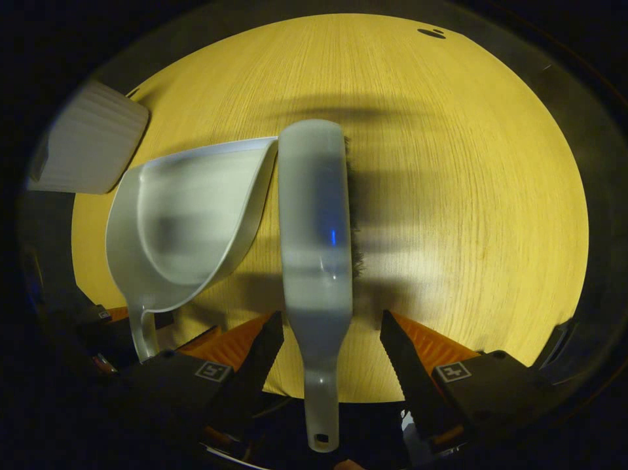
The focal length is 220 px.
point <272, 244> depth value:
0.153 metres
farther from viewpoint point <258, 259> vs point <454, 247>:
point <258, 259>
Distance (point <258, 259>, point <277, 103>):
0.154 metres
